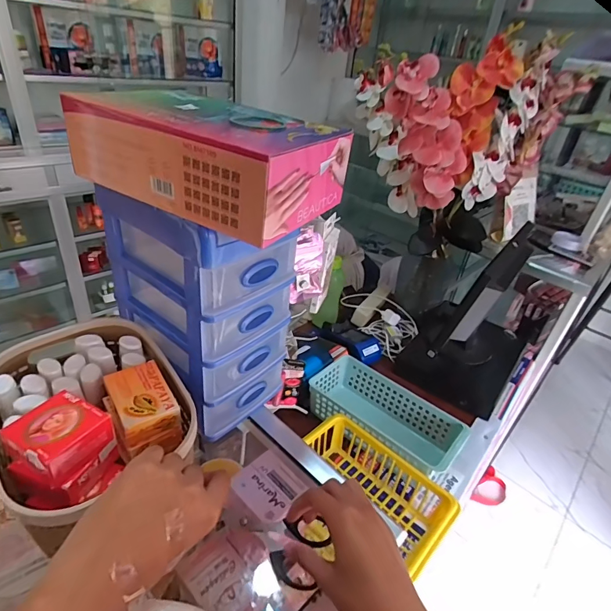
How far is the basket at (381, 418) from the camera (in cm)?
79.8
